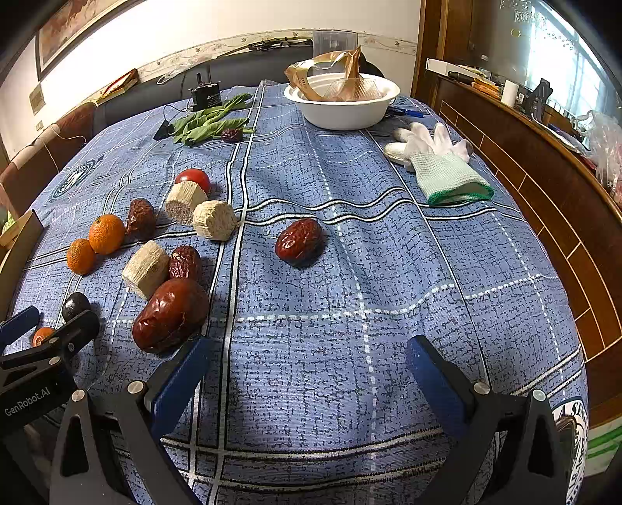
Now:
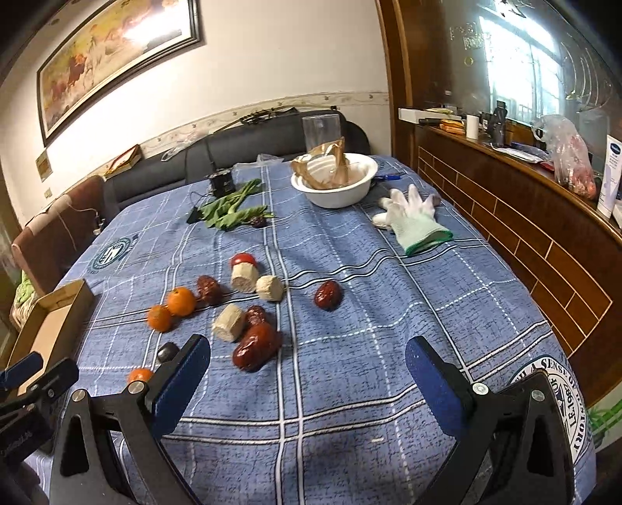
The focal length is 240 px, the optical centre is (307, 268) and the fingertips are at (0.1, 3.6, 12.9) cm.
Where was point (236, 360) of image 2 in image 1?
[136, 336]
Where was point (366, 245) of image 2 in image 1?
[373, 181]
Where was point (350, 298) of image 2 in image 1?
[336, 253]
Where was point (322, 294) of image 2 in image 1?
[290, 239]
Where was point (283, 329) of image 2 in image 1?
[218, 289]
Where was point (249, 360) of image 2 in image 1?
[152, 339]
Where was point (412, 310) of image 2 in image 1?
[436, 298]
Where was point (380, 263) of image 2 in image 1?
[392, 208]
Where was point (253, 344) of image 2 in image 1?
[157, 314]
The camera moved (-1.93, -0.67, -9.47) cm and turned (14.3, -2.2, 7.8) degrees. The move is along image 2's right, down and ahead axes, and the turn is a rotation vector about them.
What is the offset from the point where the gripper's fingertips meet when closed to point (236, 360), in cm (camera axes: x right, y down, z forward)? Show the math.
Match in image 1: (136, 336)
Lens distortion: too large to triangulate
Estimated depth ≈ 18.1 cm
Right of the camera ≈ -5.8 cm
Down from the camera ≈ 7.6 cm
Offset = (right, down, depth) − fingertips = (-5.8, 7.6, 18.1) − (0.1, 3.6, 12.9) = (-5.9, 4.0, 5.2) cm
Is that point where the fingertips would close? no
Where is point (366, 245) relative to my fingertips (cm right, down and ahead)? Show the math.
Match in image 1: (373, 181)
Lens distortion: too large to triangulate
Estimated depth ≈ 29.0 cm
Right of the camera ≈ 7.4 cm
Down from the camera ≈ -2.8 cm
Offset = (right, down, depth) − fingertips = (7.4, -2.8, 29.0) − (0.1, 3.6, 12.9) = (7.3, -6.4, 16.1) cm
Is that point where the fingertips would close? no
